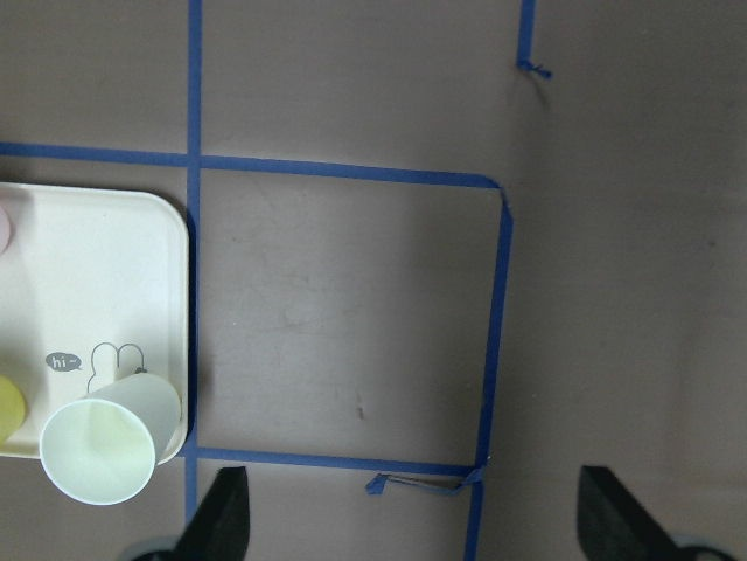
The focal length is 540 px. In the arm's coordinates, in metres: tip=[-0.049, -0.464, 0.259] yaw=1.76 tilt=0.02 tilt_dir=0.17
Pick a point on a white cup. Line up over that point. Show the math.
White cup: at (105, 441)
Going straight down, the gripper lands at: (394, 312)
Gap right in the image ≈ -0.228 m
Gap up in the image ≈ -0.095 m
Image right, in the arm's axes = (cos(yaw), sin(yaw)) = (cos(1.76), sin(1.76)) = (-0.188, 0.982)
Image up, in the arm's axes = (-sin(yaw), cos(yaw)) = (-0.982, -0.188)
Move = gap right × image right + gap up × image up = -0.228 × (-0.188, 0.982) + (-0.095) × (-0.982, -0.188) = (0.136, -0.206) m
Goal = tip + move = (-0.049, -0.464) + (0.136, -0.206) = (0.087, -0.670) m
Length of the move = √(0.136² + (-0.206)²) = 0.247 m
Lined up already (within 0.02 m)? 0.247 ≥ 0.02, so no
